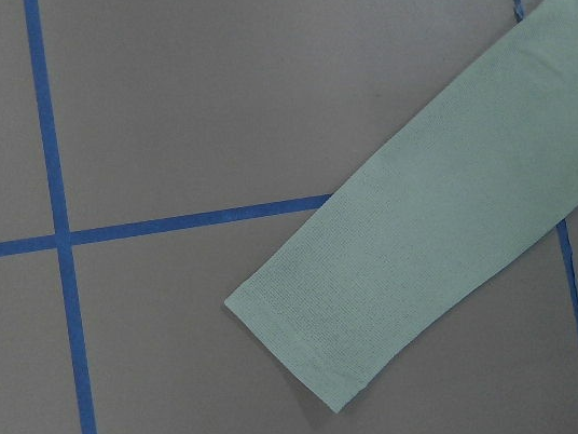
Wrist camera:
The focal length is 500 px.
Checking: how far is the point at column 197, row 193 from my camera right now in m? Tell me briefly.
Maybe 0.382 metres.

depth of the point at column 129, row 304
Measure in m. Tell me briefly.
Approximately 0.364 metres.

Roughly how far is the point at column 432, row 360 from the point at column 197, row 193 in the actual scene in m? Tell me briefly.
roughly 0.226 metres

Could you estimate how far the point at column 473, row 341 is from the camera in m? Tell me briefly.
Maybe 0.403 metres.

